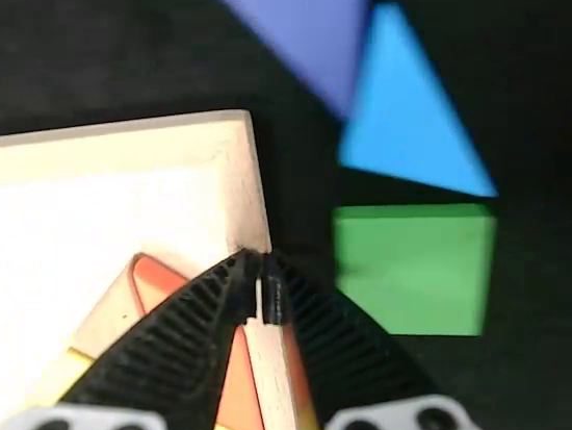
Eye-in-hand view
> For this image, determine the depth of the small triangle at <411, 132>.
(a) 22.4 centimeters
(b) 10.8 centimeters
b
> What's the range from the camera to the square at <416, 267>?
(a) 12.1 centimeters
(b) 20.7 centimeters
a
> Along the viewing direction, how far away is the spot at pixel <125, 215>?
(a) 12.4 centimeters
(b) 26.9 centimeters
a
> Which is closer to where the photo was taken from, the spot at pixel <409, 396> or the tray at <115, 143>?
(a) the tray at <115, 143>
(b) the spot at pixel <409, 396>
b
> Is the gap between the camera and the spot at pixel <513, 31> smaller than 5 centimeters?
(a) Yes
(b) No
b
> Report the depth value at the spot at pixel <296, 309>.
(a) 10.6 centimeters
(b) 19.4 centimeters
a
> The spot at pixel <439, 97> — depth?
(a) 40.7 centimeters
(b) 5.3 centimeters
(c) 20.6 centimeters
(d) 10.5 centimeters
d
> Is the separation between the spot at pixel <467, 233> and the camera under 20 centimeters?
(a) No
(b) Yes
b
